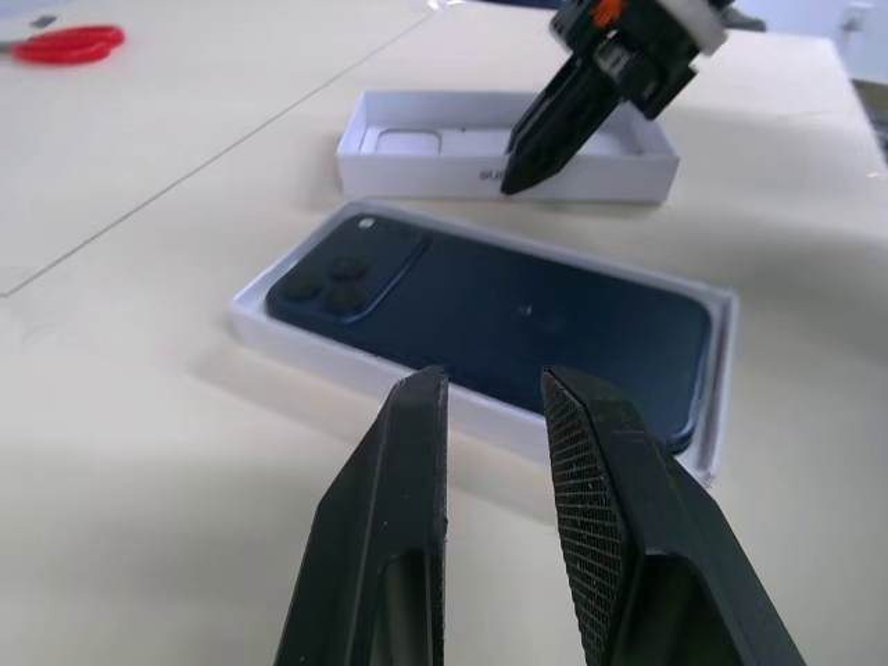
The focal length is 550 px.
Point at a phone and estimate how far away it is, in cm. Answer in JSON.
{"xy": [405, 274], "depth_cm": 21.3}
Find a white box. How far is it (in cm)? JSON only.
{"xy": [405, 135], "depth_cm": 33.9}
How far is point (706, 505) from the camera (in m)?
0.063
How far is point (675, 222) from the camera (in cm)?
28.5
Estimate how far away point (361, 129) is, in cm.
32.7
